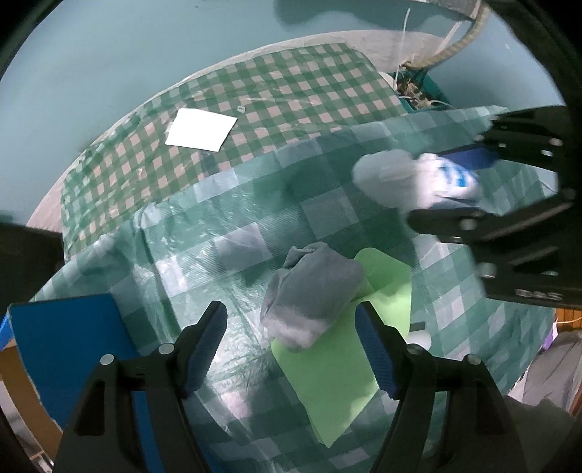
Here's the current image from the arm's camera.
Operator: Tell me if the rolled grey sock would slide into a 3 centimeters opening without touching the sides. Yes or no?
Robot: No
Operator: Which has the larger distance to the camera, the bench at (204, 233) or the rolled grey sock?
Robot: The bench, it's more distant.
Operator: How far do you reckon the light green sheet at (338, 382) is from the rolled grey sock at (313, 291) in cm?
Robot: I get 9.0 centimeters.
